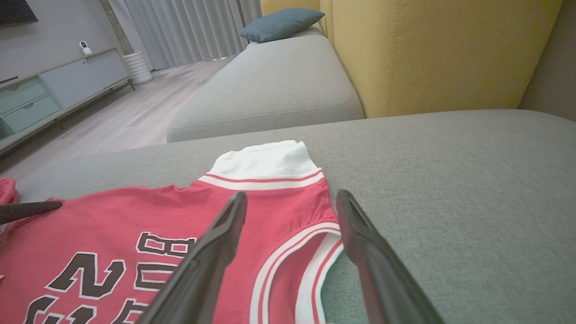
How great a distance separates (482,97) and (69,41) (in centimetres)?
356.6

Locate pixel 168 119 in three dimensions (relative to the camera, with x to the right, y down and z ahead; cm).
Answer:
(-90.0, -45.6, 166.3)

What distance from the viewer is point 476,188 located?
21.9 centimetres

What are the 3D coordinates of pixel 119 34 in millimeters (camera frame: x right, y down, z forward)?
(-2150, -1856, 2719)

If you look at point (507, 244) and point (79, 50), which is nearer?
point (507, 244)

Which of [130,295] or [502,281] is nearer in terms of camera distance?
[502,281]

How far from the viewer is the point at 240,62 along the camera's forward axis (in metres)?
1.006

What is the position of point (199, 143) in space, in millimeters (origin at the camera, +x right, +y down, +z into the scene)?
(-167, -68, 415)

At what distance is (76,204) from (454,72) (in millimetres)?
661

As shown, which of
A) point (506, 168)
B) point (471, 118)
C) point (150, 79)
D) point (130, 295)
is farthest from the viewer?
point (150, 79)

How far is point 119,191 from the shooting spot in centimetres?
28.2

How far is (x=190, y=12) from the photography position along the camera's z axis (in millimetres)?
3102

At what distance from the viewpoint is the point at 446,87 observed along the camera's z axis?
428mm

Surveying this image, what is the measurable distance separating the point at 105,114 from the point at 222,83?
208.6 cm

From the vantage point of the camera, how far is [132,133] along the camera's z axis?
1.576 metres

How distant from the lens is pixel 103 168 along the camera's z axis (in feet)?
1.314

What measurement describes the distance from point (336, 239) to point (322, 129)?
0.227 m

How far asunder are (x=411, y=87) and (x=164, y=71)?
12.915 ft

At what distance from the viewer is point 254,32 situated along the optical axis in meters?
1.462

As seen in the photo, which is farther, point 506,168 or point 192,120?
point 192,120

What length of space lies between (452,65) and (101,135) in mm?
2151

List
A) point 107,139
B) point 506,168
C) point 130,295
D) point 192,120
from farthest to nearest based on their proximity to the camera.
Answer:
point 107,139 > point 192,120 > point 506,168 > point 130,295

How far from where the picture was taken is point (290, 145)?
306mm
